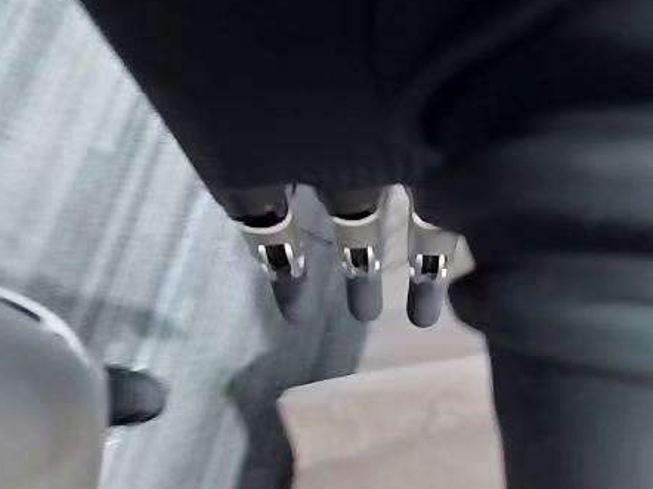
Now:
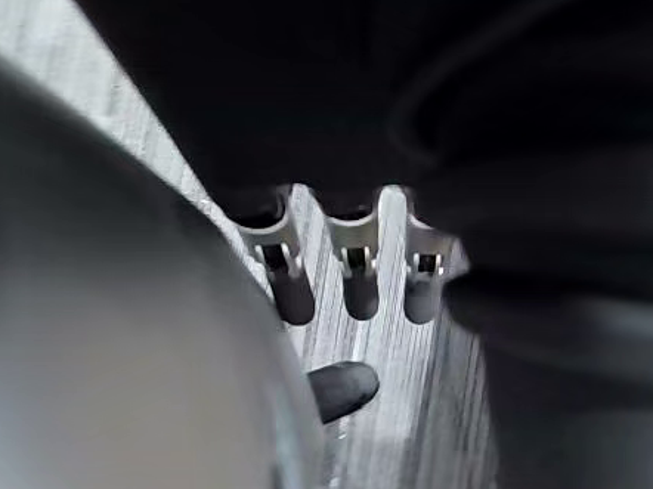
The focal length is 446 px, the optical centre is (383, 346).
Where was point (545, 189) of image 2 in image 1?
on the gripper
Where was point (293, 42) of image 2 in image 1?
on the gripper
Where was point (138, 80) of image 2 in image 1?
on the gripper
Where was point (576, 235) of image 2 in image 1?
on the gripper
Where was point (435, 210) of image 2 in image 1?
on the gripper
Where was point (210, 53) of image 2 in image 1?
on the gripper
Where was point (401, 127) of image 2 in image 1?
on the gripper
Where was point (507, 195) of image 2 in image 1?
on the gripper
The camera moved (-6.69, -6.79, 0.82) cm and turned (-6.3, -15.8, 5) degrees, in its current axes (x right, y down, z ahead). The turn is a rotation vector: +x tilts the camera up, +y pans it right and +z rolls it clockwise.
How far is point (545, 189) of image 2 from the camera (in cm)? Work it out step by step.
Same point in image 1: it moves with the camera, so can't triangulate
Estimated depth ≈ 5.5 cm
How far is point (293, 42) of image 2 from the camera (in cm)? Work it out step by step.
Same point in image 1: it moves with the camera, so can't triangulate
Estimated depth ≈ 5.7 cm
